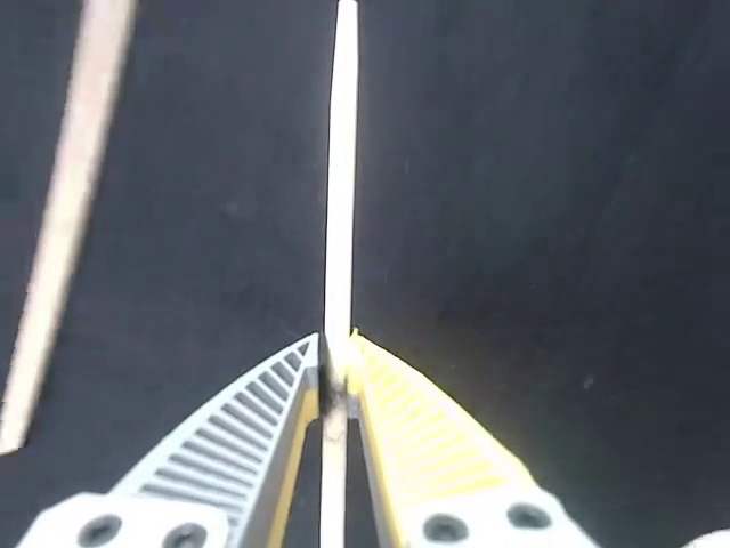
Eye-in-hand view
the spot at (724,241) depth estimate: 20 cm.
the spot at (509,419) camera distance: 20 cm.
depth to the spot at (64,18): 20 cm.
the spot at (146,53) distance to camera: 20 cm.
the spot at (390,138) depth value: 20 cm.
